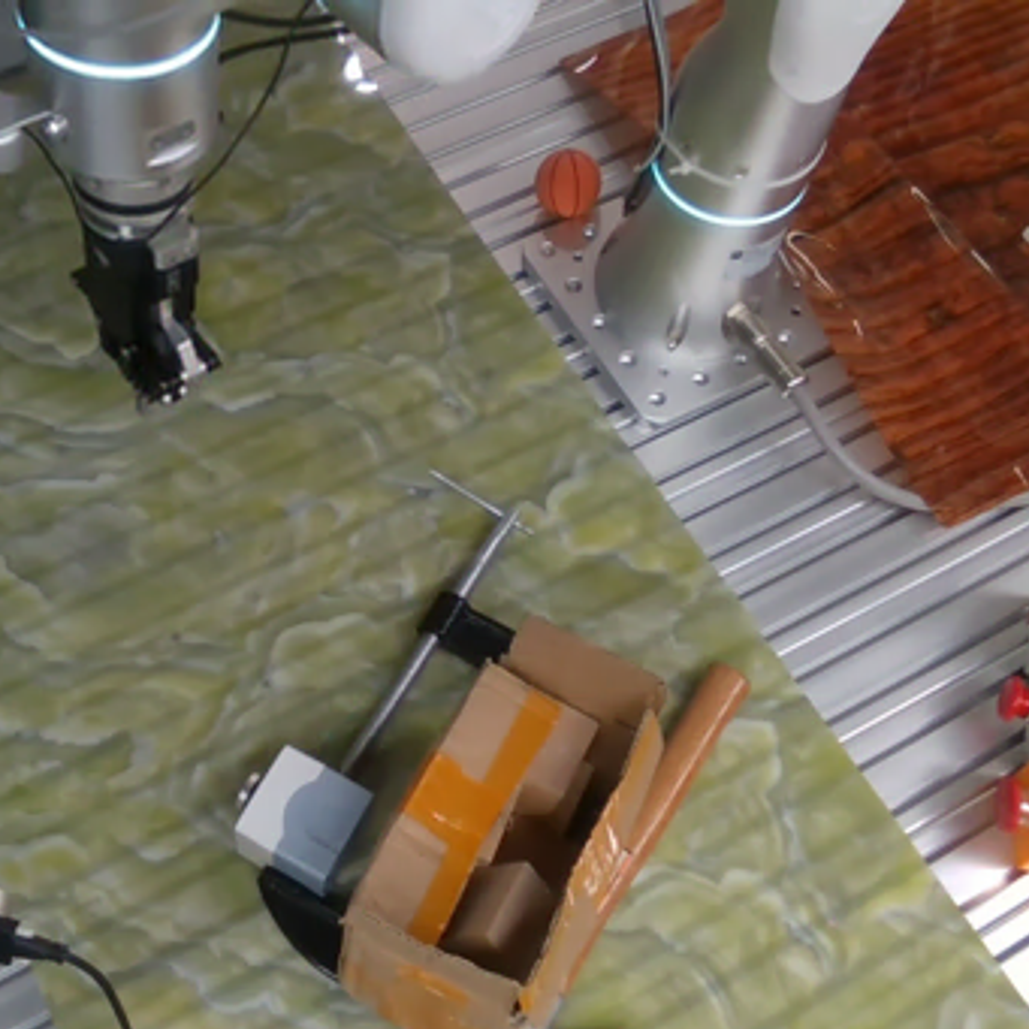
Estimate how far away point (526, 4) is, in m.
0.666
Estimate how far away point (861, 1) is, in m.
0.891
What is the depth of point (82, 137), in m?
0.725
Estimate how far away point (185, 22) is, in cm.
68.1
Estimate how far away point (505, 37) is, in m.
0.674
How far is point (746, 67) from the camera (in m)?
0.956
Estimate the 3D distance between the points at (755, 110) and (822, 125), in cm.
6.2
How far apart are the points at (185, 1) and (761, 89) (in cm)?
46.2
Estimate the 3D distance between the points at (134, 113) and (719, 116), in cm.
47.6
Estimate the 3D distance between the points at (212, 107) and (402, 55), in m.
0.138
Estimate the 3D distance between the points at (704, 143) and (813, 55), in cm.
11.9
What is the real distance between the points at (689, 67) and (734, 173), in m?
0.083
